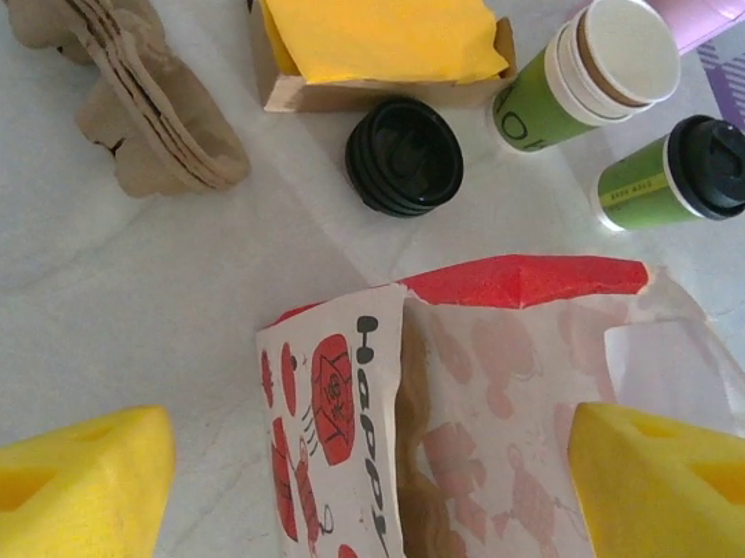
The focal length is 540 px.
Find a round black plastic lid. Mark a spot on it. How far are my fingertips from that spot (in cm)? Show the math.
Where the fingertips would meet: pixel (370, 434), depth ≈ 9.3 cm
Round black plastic lid: pixel (714, 162), depth ≈ 42.4 cm
Ahead = object depth - fingertip depth = 42.4 - 9.3 = 33.1 cm
Right of the fingertips ≈ 27.5 cm
Down from the fingertips ≈ -8.8 cm
Distance = √(ahead² + right² + down²) = √(33.1² + 27.5² + (-8.8)²) = 43.9 cm
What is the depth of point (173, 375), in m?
0.355
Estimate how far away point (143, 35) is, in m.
0.326
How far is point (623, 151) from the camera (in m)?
0.563
